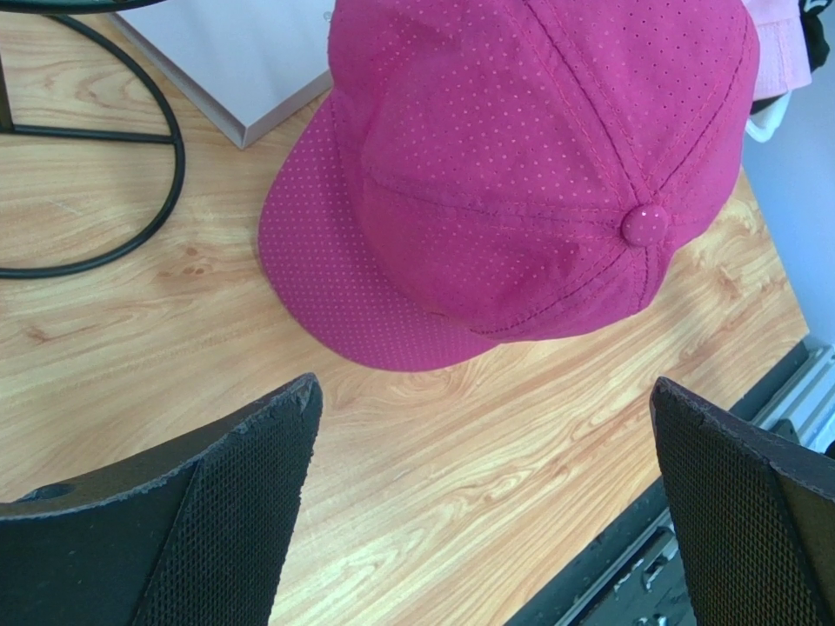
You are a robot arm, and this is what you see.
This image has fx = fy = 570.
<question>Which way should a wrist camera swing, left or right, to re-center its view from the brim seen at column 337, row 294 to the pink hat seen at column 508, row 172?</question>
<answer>right</answer>
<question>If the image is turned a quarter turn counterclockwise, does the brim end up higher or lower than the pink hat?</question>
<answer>lower</answer>
